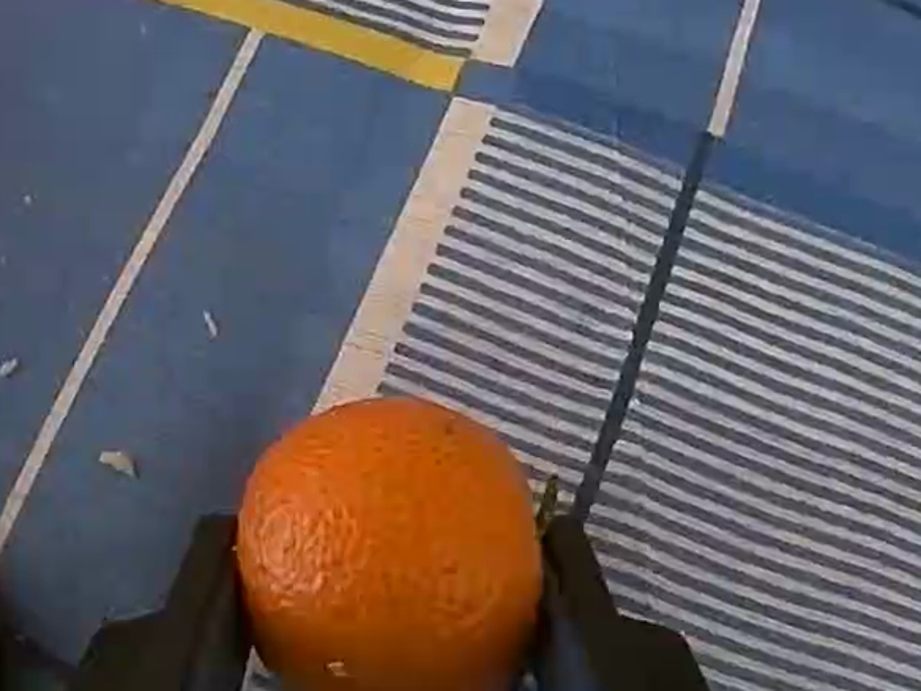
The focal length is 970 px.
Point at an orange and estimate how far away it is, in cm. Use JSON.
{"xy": [388, 559], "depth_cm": 9.6}
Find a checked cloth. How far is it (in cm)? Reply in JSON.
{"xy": [882, 65], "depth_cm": 14.9}
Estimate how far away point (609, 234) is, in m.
0.141
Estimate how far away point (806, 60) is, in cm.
15.0
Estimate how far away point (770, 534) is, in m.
0.124
